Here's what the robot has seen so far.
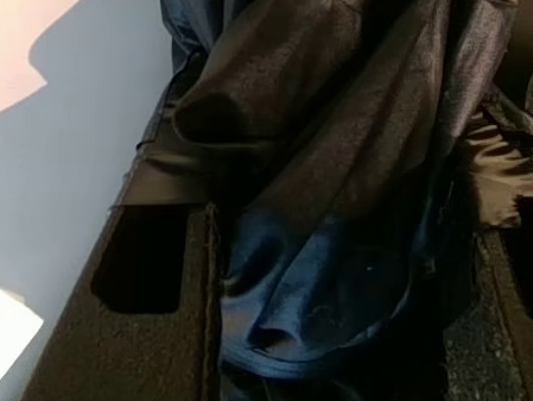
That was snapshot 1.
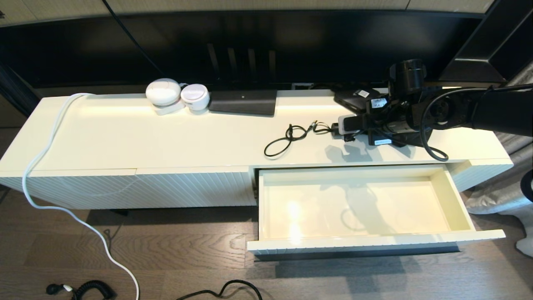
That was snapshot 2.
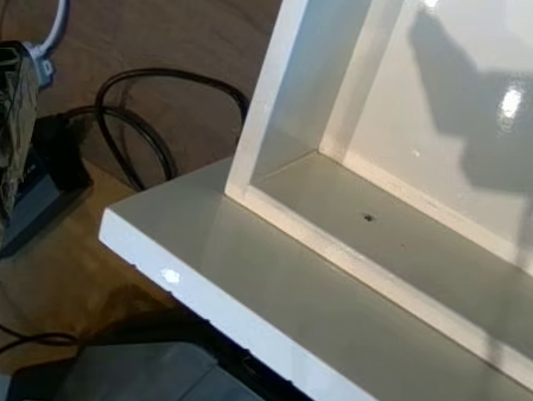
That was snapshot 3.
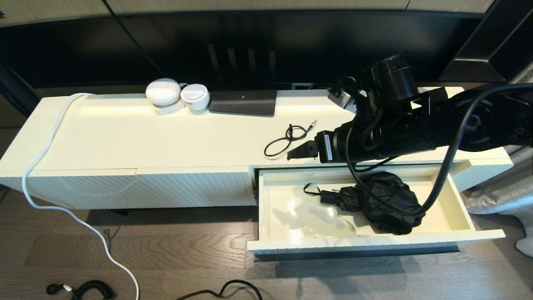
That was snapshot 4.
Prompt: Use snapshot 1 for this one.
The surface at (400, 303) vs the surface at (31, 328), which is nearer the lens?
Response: The nearer to the camera, of the surface at (400, 303) and the surface at (31, 328), is the surface at (400, 303).

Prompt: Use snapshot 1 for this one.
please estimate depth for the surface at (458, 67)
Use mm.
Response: The distance from the camera to the surface at (458, 67) comes out to 110 mm.

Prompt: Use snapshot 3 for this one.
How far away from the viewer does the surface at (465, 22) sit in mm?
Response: The surface at (465, 22) has a depth from the camera of 352 mm.

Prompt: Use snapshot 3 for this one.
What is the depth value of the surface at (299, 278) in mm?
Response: The surface at (299, 278) is at a depth of 328 mm.

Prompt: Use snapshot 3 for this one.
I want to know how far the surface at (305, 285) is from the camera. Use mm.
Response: By my estimate, the surface at (305, 285) is 327 mm from the camera.

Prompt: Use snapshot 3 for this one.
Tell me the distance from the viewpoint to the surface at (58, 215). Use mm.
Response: The camera sees the surface at (58, 215) at a depth of 1010 mm.

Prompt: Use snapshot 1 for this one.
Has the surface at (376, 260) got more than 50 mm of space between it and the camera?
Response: yes

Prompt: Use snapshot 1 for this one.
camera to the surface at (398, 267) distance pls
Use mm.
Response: The surface at (398, 267) sits 115 mm from the camera.

